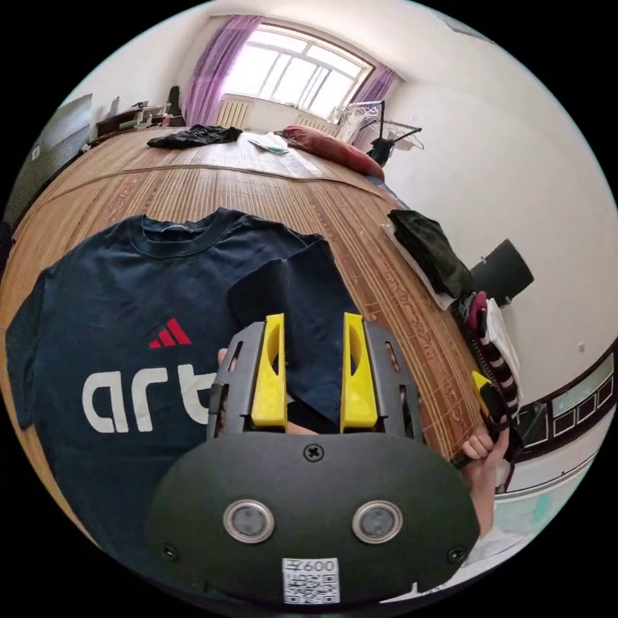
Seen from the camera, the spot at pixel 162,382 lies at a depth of 6.7 in.
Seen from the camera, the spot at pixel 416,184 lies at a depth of 87.3 in.
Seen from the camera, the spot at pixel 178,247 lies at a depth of 10.3 in.
